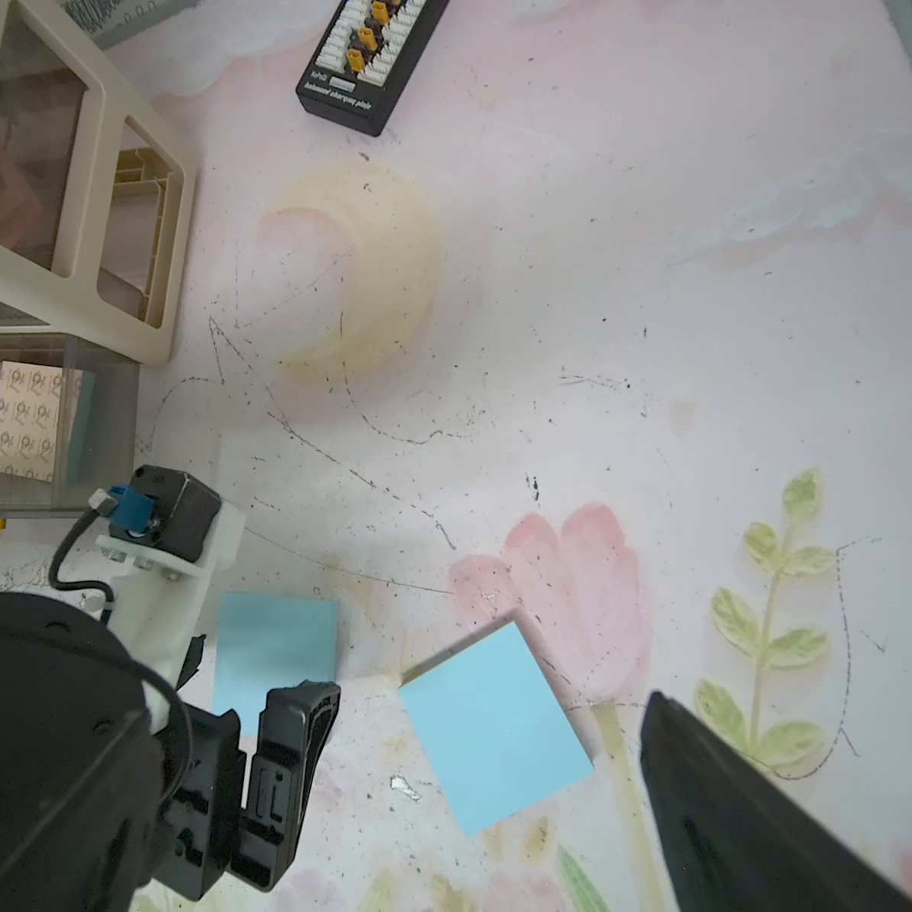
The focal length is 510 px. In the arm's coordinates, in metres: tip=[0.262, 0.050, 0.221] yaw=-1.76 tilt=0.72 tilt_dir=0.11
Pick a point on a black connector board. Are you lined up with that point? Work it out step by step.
Black connector board: pixel (375, 39)
Going straight down, the gripper lands at: (488, 625)
Offset right in the image ≈ -0.063 m
Offset up in the image ≈ 0.363 m
Image right, in the arm's axes = (cos(yaw), sin(yaw)) = (cos(-1.76), sin(-1.76)) = (-0.188, -0.982)
Image up, in the arm's axes = (-sin(yaw), cos(yaw)) = (0.982, -0.188)
Move = offset right × image right + offset up × image up = -0.063 × (-0.188, -0.982) + 0.363 × (0.982, -0.188) = (0.368, -0.006) m
Target = tip + move = (0.262, 0.050) + (0.368, -0.006) = (0.630, 0.044) m
Distance to move = √(0.368² + (-0.006)²) = 0.368 m
Lined up (within 0.02 m)? 0.368 ≥ 0.02, so no
